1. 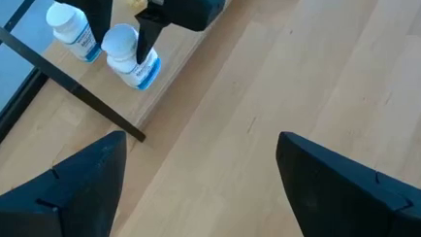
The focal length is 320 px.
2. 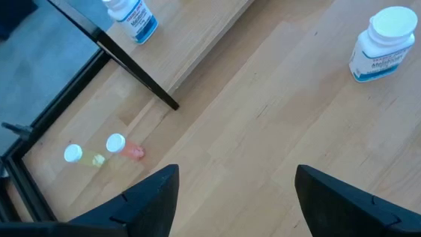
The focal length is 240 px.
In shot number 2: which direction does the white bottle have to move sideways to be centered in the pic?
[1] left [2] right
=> [1]
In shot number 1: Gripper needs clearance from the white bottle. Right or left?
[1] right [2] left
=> [1]
